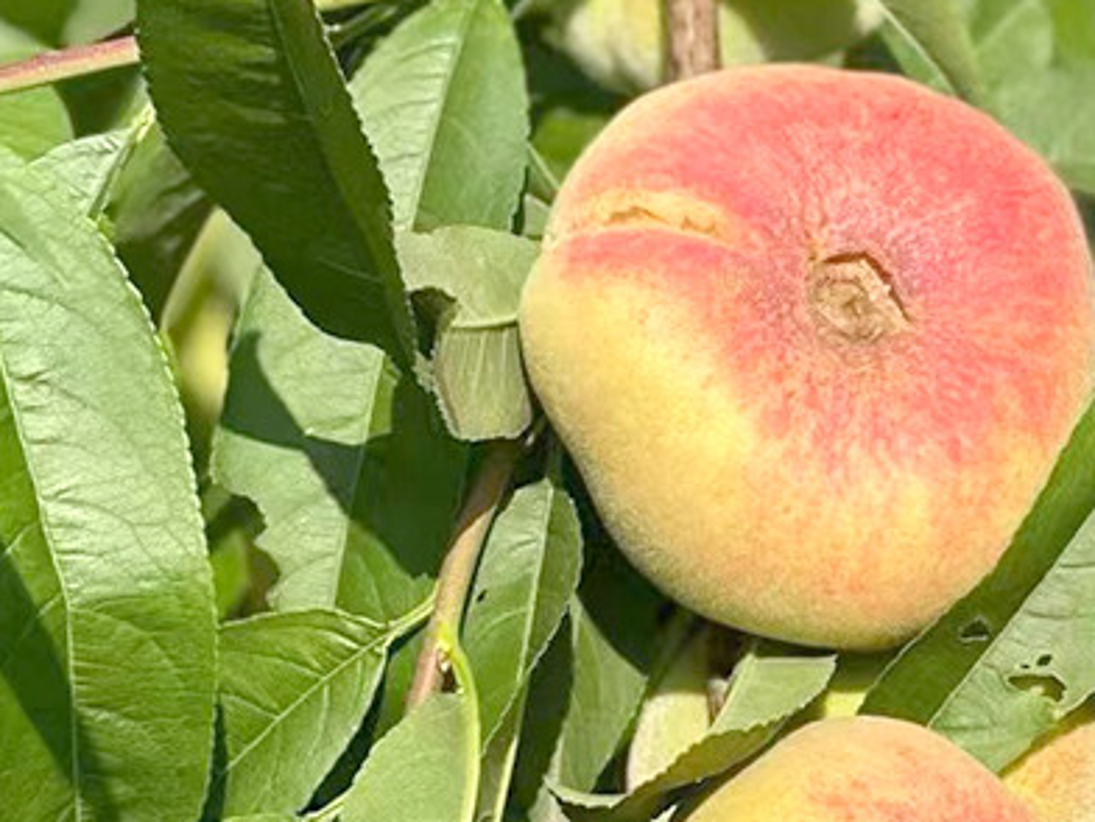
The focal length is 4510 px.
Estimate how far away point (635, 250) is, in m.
0.536
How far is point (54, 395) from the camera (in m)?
0.541
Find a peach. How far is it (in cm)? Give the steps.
Pixel: (808, 345)
Edges: (722, 76), (909, 636)
Size in the image = √((909 − 722)² + (636 − 76)²) = 590 px
True size ≈ 7.1 cm
Distance = focal length × true size / size in the image = 4510 × 7.1 / 590 = 54.3 cm
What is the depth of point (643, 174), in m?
0.544
